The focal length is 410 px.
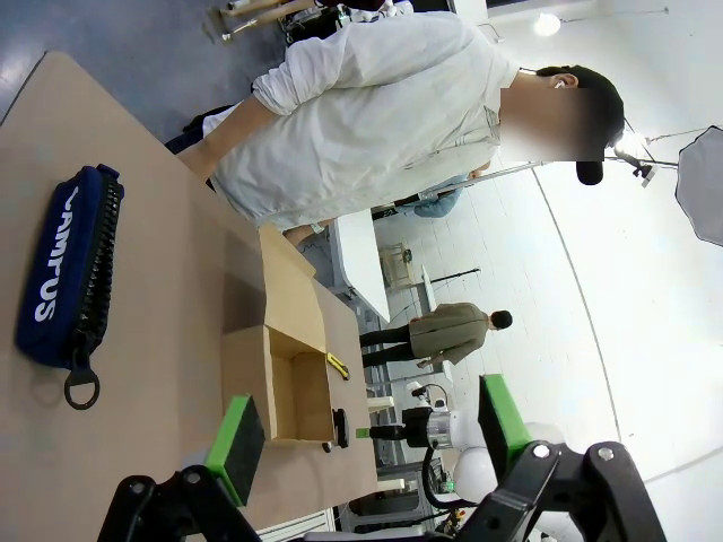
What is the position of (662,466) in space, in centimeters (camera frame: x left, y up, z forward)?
(-303.5, -193.2, 303.0)

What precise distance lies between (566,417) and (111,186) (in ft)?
14.302

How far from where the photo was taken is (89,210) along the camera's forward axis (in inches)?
12.57

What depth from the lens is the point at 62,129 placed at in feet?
1.257

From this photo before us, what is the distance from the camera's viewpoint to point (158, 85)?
1.714 m

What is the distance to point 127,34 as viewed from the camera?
58.81 inches

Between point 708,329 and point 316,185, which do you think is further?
point 708,329

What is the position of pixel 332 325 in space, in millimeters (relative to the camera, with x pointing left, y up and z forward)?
(88, -137, 1140)

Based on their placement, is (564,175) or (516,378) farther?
(564,175)

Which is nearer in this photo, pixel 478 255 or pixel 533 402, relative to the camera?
pixel 533 402

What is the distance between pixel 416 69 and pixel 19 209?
0.658m

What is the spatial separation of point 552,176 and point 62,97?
5.070m

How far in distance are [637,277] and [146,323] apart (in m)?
4.682

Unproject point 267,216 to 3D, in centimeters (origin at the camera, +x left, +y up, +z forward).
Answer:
(22.0, 13.8, 90.4)

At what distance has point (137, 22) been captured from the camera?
157.1 cm

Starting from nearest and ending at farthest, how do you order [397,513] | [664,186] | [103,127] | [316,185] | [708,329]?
[103,127] < [316,185] < [397,513] < [708,329] < [664,186]

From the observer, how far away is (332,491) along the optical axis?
86.6cm

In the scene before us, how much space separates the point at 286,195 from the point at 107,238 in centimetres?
52.5

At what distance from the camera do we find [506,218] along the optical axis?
461.6cm

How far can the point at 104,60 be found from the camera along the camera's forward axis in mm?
1348

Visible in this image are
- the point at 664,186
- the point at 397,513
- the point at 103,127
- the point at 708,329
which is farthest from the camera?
the point at 664,186

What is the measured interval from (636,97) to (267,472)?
210.98 inches

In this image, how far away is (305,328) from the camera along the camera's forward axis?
772 mm
